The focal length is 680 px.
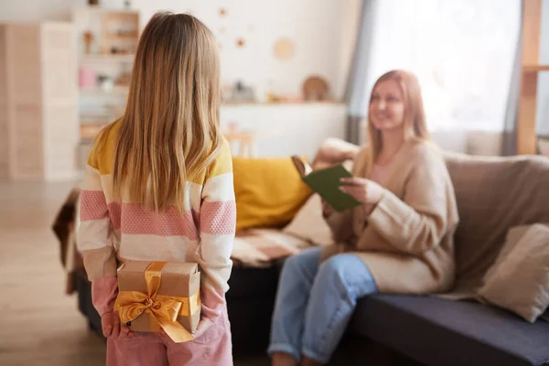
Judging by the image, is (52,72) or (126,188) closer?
(126,188)

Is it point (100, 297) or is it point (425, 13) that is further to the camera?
point (425, 13)

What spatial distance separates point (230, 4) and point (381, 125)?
5.89 metres

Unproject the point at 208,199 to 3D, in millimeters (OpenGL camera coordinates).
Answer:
(-131, -32, -1345)

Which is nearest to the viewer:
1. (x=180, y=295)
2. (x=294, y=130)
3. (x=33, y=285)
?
(x=180, y=295)

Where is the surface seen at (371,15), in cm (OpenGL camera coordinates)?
(88, 152, -617)

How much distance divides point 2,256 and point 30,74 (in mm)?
3740

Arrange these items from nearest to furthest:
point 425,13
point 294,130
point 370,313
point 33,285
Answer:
point 370,313, point 33,285, point 425,13, point 294,130

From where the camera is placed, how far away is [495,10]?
4.59m

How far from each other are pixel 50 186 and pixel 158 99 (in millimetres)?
6605

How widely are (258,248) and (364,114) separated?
369cm

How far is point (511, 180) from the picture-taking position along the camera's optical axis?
8.14 ft

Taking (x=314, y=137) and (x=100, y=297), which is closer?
(x=100, y=297)

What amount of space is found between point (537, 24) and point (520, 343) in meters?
1.49

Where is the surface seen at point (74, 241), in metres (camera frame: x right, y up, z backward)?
(-0.92, -0.27, -3.13)

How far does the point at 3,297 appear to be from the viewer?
12.0ft

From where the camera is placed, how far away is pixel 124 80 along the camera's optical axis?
7.94 metres

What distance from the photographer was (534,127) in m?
2.85

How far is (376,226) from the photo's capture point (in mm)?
2256

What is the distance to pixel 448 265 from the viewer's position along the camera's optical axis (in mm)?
2393

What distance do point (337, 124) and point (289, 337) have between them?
5.16m

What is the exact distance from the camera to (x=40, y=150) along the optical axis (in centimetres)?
779

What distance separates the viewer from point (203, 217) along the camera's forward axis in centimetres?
135
